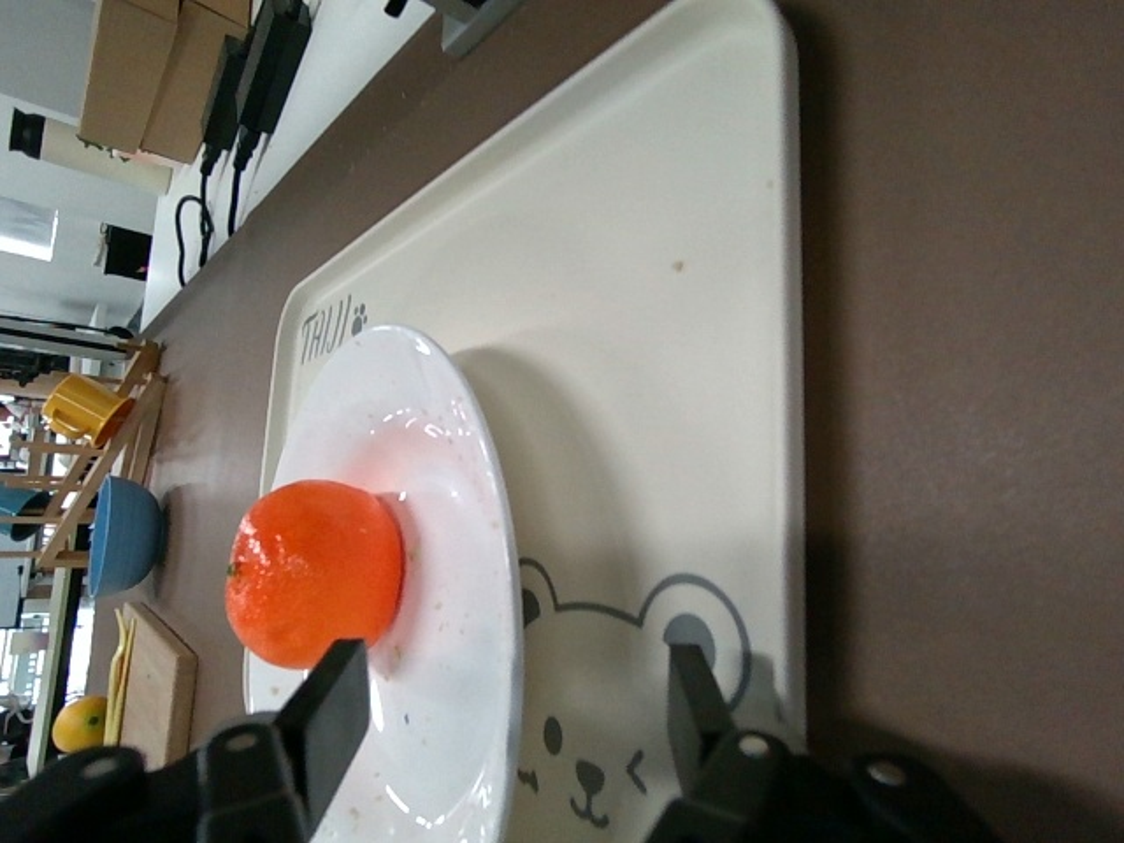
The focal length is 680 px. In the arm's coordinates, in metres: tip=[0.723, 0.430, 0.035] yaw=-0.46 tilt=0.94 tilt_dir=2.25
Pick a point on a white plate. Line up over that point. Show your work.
White plate: at (459, 510)
Spot straight below the gripper: (607, 661)
Gap right in the image ≈ -0.063 m
Gap up in the image ≈ 0.046 m
Image right, in the arm's axes = (cos(yaw), sin(yaw)) = (cos(-0.46), sin(-0.46)) = (0.896, -0.444)
Image up, in the arm's axes = (-sin(yaw), cos(yaw)) = (0.444, 0.896)
Move = gap right × image right + gap up × image up = -0.063 × (0.896, -0.444) + 0.046 × (0.444, 0.896) = (-0.036, 0.069) m
Goal = tip + move = (0.723, 0.430) + (-0.036, 0.069) = (0.687, 0.499) m
Distance to move = √((-0.036)² + 0.069²) = 0.078 m
Already lined up (within 0.02 m)? 0.078 ≥ 0.02, so no
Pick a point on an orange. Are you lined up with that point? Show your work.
Orange: at (315, 569)
Spot straight below the gripper: (607, 661)
Gap right in the image ≈ -0.104 m
Gap up in the image ≈ 0.027 m
Image right, in the arm's axes = (cos(yaw), sin(yaw)) = (cos(-0.46), sin(-0.46)) = (0.896, -0.444)
Image up, in the arm's axes = (-sin(yaw), cos(yaw)) = (0.444, 0.896)
Move = gap right × image right + gap up × image up = -0.104 × (0.896, -0.444) + 0.027 × (0.444, 0.896) = (-0.081, 0.070) m
Goal = tip + move = (0.723, 0.430) + (-0.081, 0.070) = (0.642, 0.500) m
Distance to move = √((-0.081)² + 0.070²) = 0.107 m
Lined up (within 0.02 m)? 0.107 ≥ 0.02, so no
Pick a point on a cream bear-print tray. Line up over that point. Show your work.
Cream bear-print tray: at (668, 350)
Spot straight below the gripper: (607, 661)
Gap right in the image ≈ 0.027 m
Gap up in the image ≈ 0.080 m
Image right, in the arm's axes = (cos(yaw), sin(yaw)) = (cos(-0.46), sin(-0.46)) = (0.896, -0.444)
Image up, in the arm's axes = (-sin(yaw), cos(yaw)) = (0.444, 0.896)
Move = gap right × image right + gap up × image up = 0.027 × (0.896, -0.444) + 0.080 × (0.444, 0.896) = (0.060, 0.060) m
Goal = tip + move = (0.723, 0.430) + (0.060, 0.060) = (0.783, 0.490) m
Distance to move = √(0.060² + 0.060²) = 0.085 m
Already lined up (within 0.02 m)? 0.085 ≥ 0.02, so no
